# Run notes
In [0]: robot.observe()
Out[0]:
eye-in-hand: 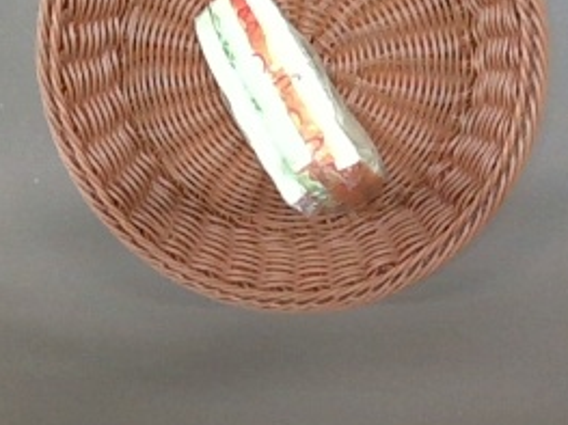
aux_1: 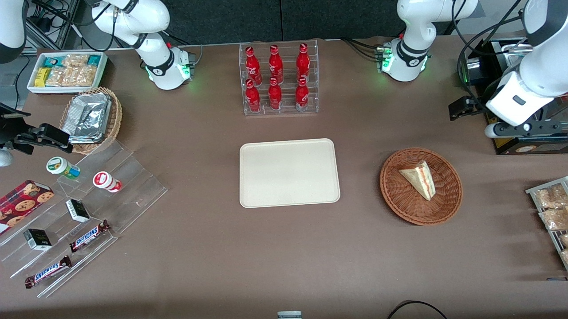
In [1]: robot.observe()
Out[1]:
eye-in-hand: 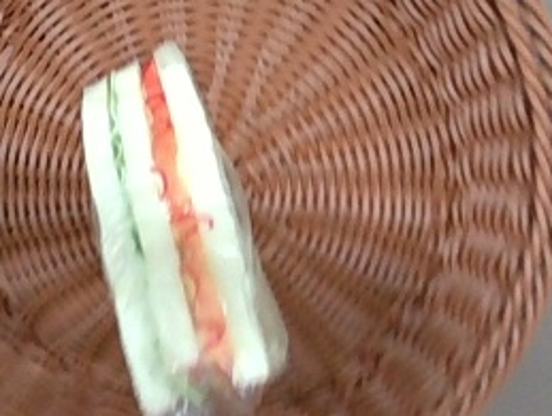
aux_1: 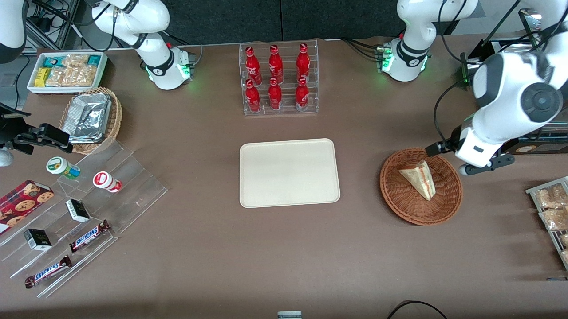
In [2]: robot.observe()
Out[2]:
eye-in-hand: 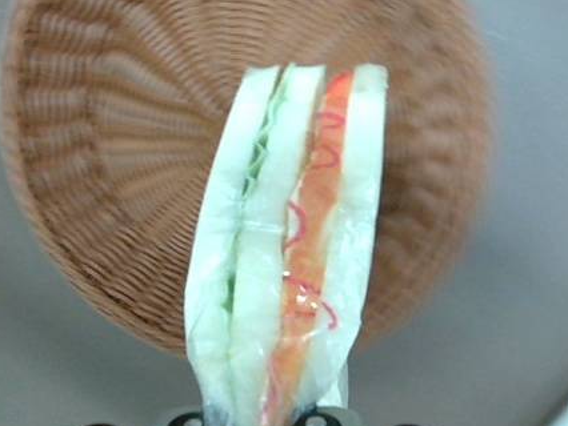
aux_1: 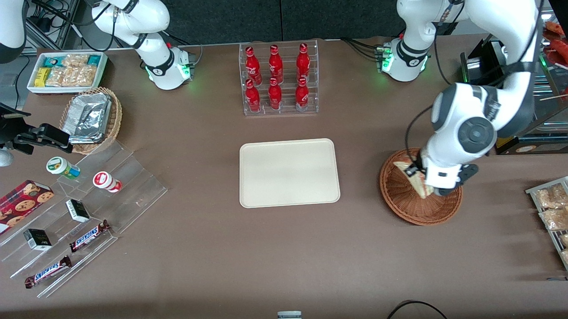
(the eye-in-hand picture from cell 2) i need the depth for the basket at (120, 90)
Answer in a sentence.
The distance between the camera and the basket at (120, 90) comes out to 358 mm.

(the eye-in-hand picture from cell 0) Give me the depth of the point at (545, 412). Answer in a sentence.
The depth of the point at (545, 412) is 594 mm.

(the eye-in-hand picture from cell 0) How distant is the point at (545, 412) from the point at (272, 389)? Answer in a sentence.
Taking depth into account, the point at (272, 389) and the point at (545, 412) are 201 mm apart.

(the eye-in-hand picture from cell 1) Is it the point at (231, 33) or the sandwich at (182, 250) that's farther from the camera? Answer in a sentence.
Ranking the point at (231, 33) and the sandwich at (182, 250) by depth, the farther comes out as the point at (231, 33).

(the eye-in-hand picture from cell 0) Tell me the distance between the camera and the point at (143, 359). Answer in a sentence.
The point at (143, 359) lies at roughly 608 mm from the camera.

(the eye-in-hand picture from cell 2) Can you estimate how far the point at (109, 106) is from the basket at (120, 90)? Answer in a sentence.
From the basket at (120, 90) to the point at (109, 106) it is 14 mm.

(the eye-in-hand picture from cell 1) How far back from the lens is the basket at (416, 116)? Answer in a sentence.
As far as I can tell, the basket at (416, 116) is 371 mm from the camera.

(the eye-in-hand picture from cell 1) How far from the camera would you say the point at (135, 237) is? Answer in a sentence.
The depth of the point at (135, 237) is 294 mm.

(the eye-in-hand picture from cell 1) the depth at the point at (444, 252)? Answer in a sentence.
Seen from the camera, the point at (444, 252) lies at a depth of 377 mm.

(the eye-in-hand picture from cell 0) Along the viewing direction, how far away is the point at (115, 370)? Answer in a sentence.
The point at (115, 370) has a depth from the camera of 613 mm.

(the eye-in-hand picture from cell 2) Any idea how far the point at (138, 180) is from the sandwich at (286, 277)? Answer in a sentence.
The estimated distance from the sandwich at (286, 277) to the point at (138, 180) is 259 mm.

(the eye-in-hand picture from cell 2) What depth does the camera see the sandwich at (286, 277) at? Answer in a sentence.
The z-distance from the camera to the sandwich at (286, 277) is 137 mm.

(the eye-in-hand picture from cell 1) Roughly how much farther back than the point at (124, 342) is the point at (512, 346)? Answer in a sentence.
Along the viewing axis, the point at (512, 346) lies beyond the point at (124, 342) by 65 mm.

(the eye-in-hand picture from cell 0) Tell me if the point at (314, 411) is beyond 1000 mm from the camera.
No

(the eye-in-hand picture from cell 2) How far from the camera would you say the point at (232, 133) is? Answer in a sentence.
The depth of the point at (232, 133) is 164 mm.

